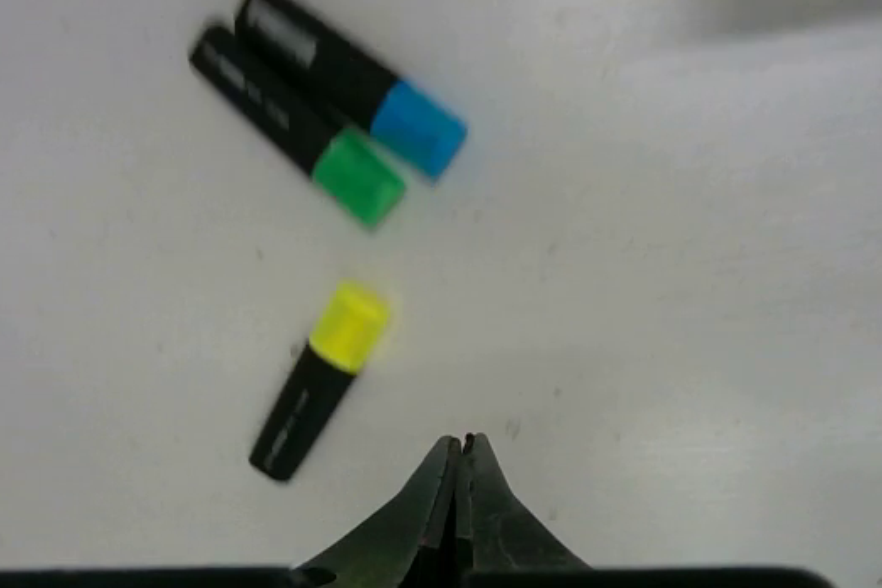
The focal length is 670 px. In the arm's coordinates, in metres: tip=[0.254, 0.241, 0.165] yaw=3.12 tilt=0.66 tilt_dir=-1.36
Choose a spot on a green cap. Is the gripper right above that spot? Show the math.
Green cap: at (347, 171)
Going straight down, the gripper lands at: (537, 327)
Gap right in the image ~ -0.076 m
Gap up in the image ~ 0.066 m
Image right, in the arm's axes = (cos(yaw), sin(yaw)) = (cos(3.12), sin(3.12)) = (-1.000, 0.022)
Image up, in the arm's axes = (-sin(yaw), cos(yaw)) = (-0.022, -1.000)
Move = gap right * image right + gap up * image up = -0.076 * (-1.000, 0.022) + 0.066 * (-0.022, -1.000) = (0.075, -0.068) m
Goal = tip + move = (0.254, 0.241) + (0.075, -0.068) = (0.329, 0.173) m
Length of the move = sqrt(0.075**2 + (-0.068)**2) = 0.101 m
Lined up (within 0.02 m)? 0.101 >= 0.02, so no
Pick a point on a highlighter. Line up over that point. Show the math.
Highlighter: at (347, 332)
Going straight down, the gripper lands at: (537, 327)
Gap right in the image ~ -0.082 m
Gap up in the image ~ -0.001 m
Image right, in the arm's axes = (cos(yaw), sin(yaw)) = (cos(3.12), sin(3.12)) = (-1.000, 0.022)
Image up, in the arm's axes = (-sin(yaw), cos(yaw)) = (-0.022, -1.000)
Move = gap right * image right + gap up * image up = -0.082 * (-1.000, 0.022) + (-0.001) * (-0.022, -1.000) = (0.082, -0.001) m
Goal = tip + move = (0.254, 0.241) + (0.082, -0.001) = (0.336, 0.240) m
Length of the move = sqrt(0.082**2 + (-0.001)**2) = 0.082 m
Already lined up (within 0.02 m)? 0.082 >= 0.02, so no
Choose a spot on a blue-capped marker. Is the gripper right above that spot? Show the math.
Blue-capped marker: at (313, 58)
Going straight down, the gripper lands at: (537, 327)
Gap right in the image ~ -0.088 m
Gap up in the image ~ 0.111 m
Image right, in the arm's axes = (cos(yaw), sin(yaw)) = (cos(3.12), sin(3.12)) = (-1.000, 0.022)
Image up, in the arm's axes = (-sin(yaw), cos(yaw)) = (-0.022, -1.000)
Move = gap right * image right + gap up * image up = -0.088 * (-1.000, 0.022) + 0.111 * (-0.022, -1.000) = (0.086, -0.113) m
Goal = tip + move = (0.254, 0.241) + (0.086, -0.113) = (0.340, 0.128) m
Length of the move = sqrt(0.086**2 + (-0.113)**2) = 0.142 m
Lined up (within 0.02 m)? 0.142 >= 0.02, so no
